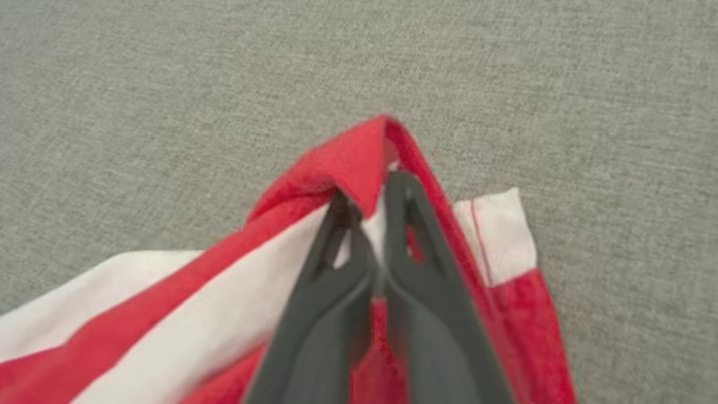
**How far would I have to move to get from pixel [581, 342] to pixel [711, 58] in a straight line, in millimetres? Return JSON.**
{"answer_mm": 91}

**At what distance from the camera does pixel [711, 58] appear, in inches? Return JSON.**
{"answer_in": 6.3}

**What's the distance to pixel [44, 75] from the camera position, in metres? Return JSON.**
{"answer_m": 0.241}

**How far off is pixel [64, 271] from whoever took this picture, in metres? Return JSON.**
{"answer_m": 0.182}

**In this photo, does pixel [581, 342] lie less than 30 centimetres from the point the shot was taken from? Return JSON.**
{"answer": true}

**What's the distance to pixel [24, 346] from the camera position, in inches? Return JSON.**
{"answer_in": 6.6}

